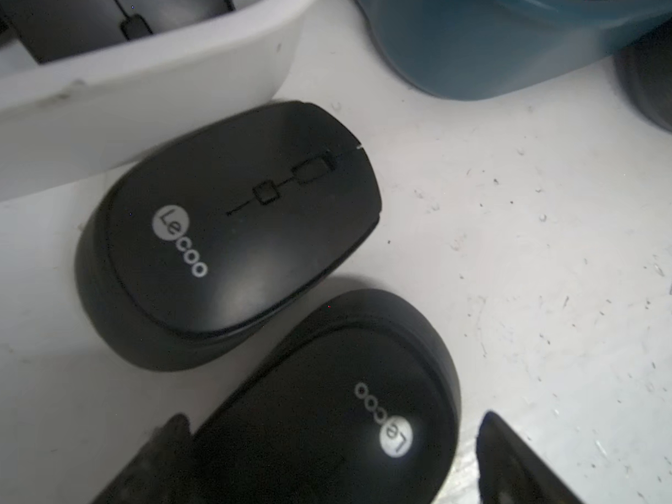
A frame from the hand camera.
### Robot self-check: advance 6 centimetres in gripper direction; still short of the black mouse at (x=248, y=207)?
no

### Which way must you shift to be aligned with the black mouse at (x=248, y=207): left or right?
left

### Tell me how to nudge the arm so it's aiming right at the stray mouse at (x=325, y=450). (Unit: centimetres) Count right and up as positive.
-0.2, -0.7

### How far into the scene is the stray mouse at (x=325, y=450), counting from the camera (centimetres)?
9.7

